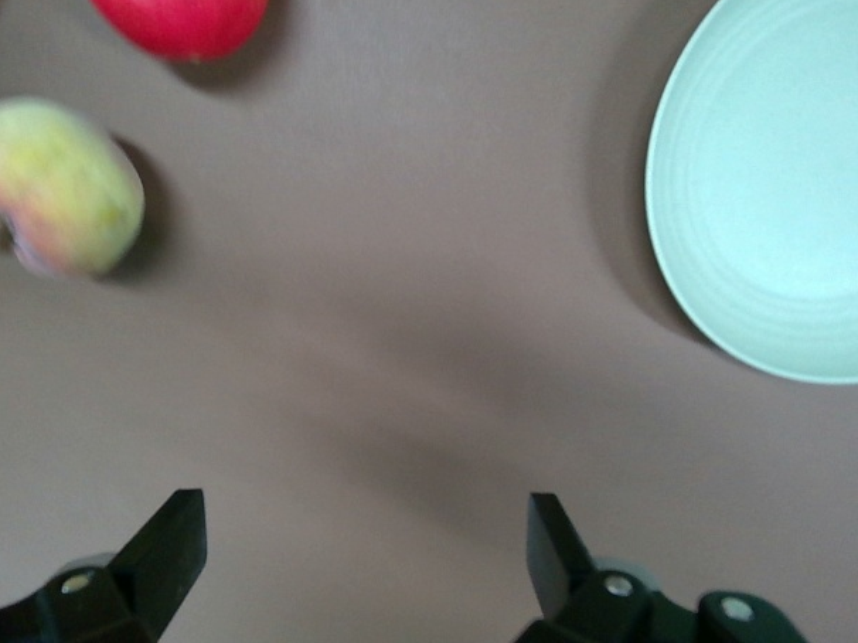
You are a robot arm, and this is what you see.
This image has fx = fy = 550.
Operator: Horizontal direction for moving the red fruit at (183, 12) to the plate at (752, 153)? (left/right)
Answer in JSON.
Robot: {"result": "right"}
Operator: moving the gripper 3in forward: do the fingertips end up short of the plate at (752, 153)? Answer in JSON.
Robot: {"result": true}
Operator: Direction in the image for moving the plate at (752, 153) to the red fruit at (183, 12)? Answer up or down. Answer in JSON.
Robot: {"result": "up"}
